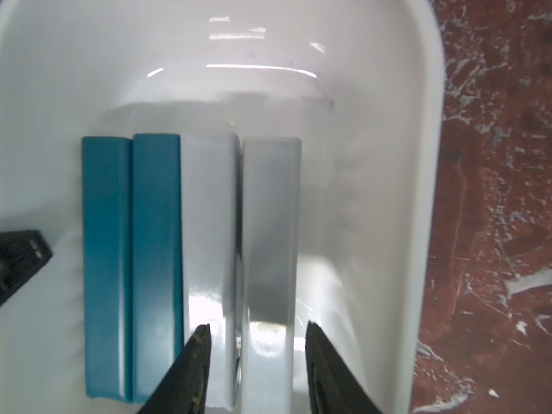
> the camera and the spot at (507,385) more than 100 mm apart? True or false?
true
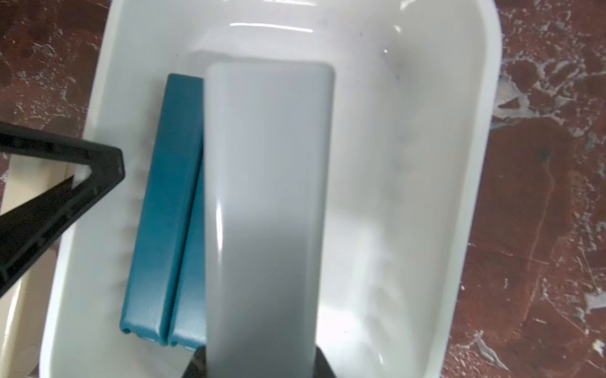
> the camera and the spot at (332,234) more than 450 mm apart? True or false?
false
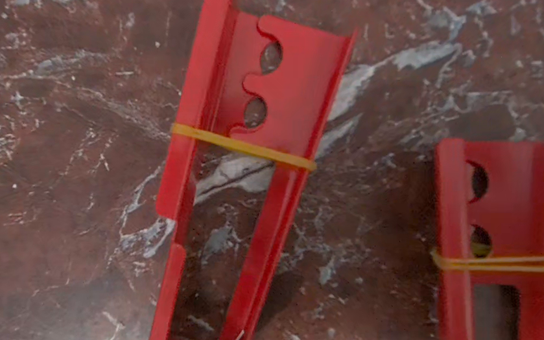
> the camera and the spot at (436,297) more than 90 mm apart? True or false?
true
